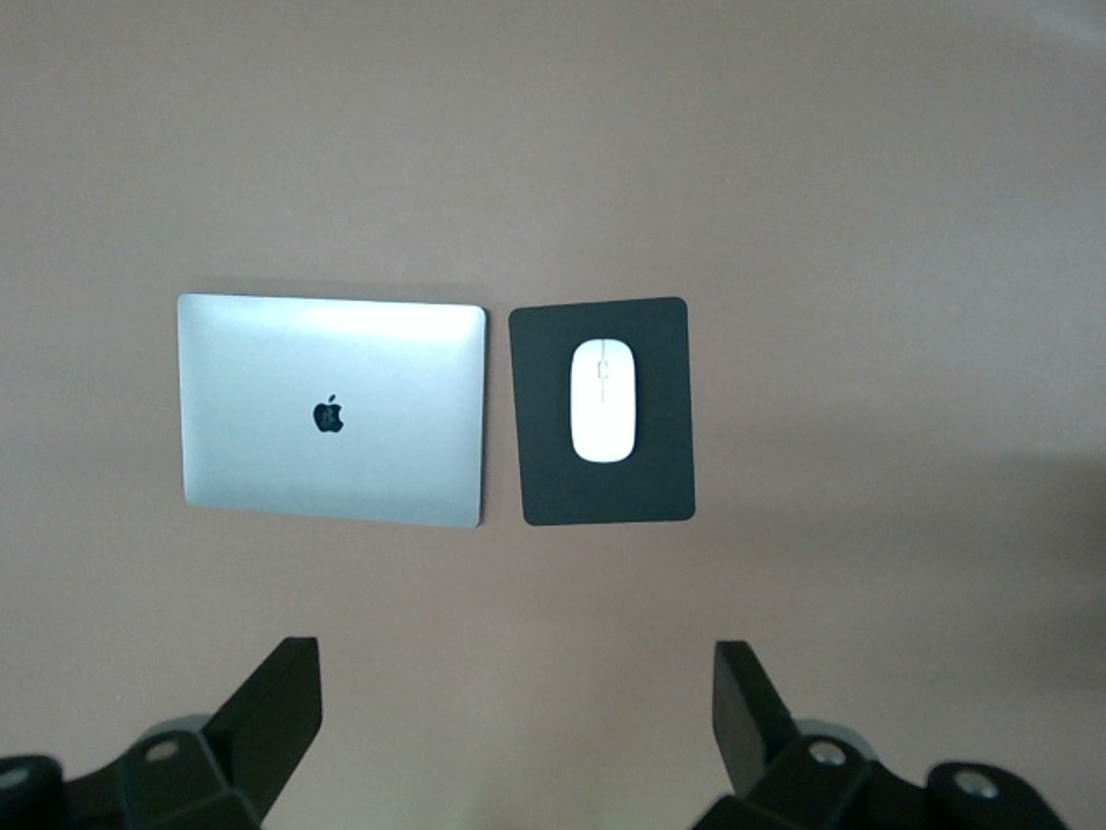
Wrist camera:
Would the NumPy slice img[:, :img.shape[1] // 2] include the silver laptop? -> Yes
Is the x-value of the silver laptop larger than that of the mouse in the image? -> No
